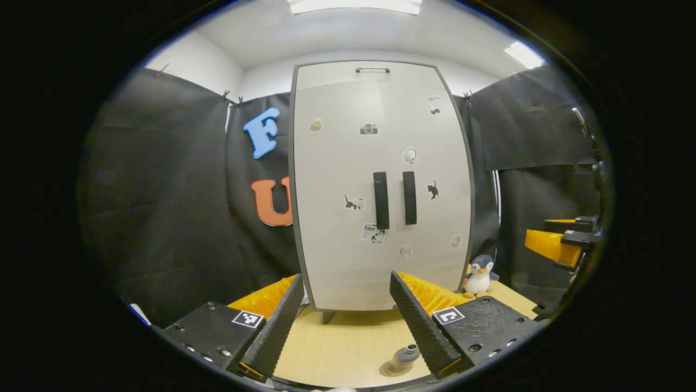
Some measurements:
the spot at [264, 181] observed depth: 92.4 centimeters.
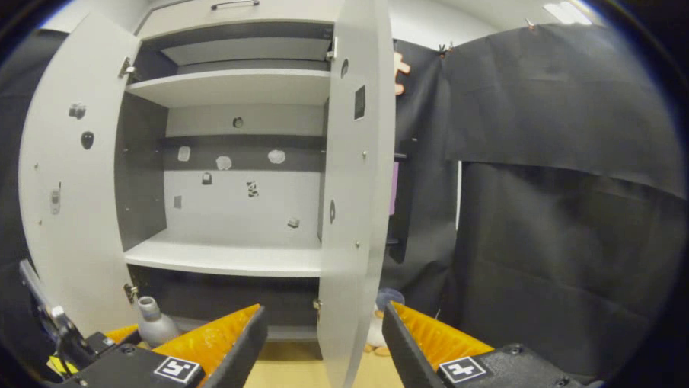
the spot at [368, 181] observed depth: 22.1 centimeters.
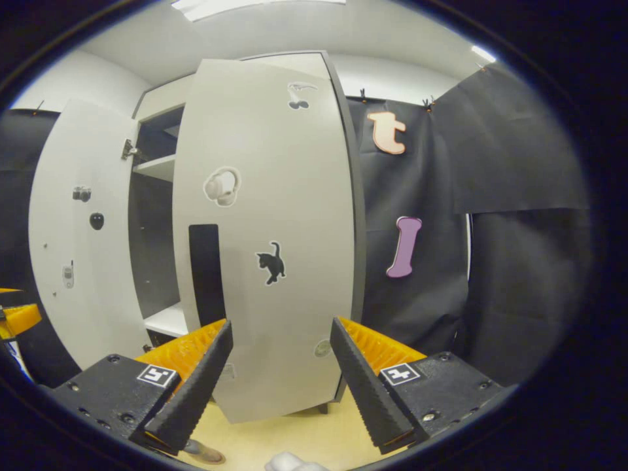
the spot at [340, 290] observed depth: 32.7 centimeters.
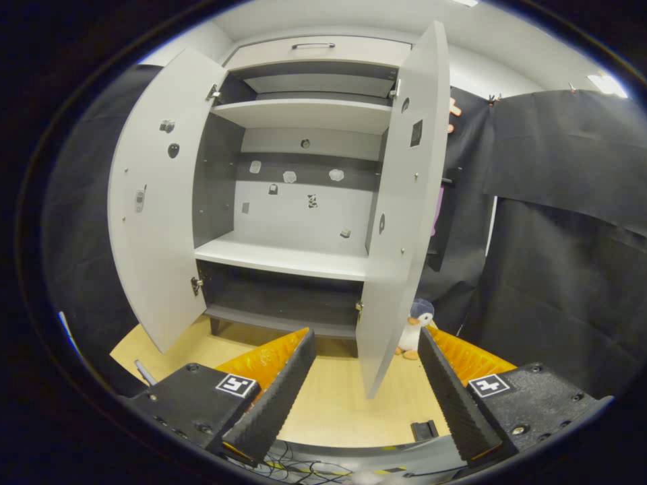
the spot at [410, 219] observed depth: 23.5 centimeters.
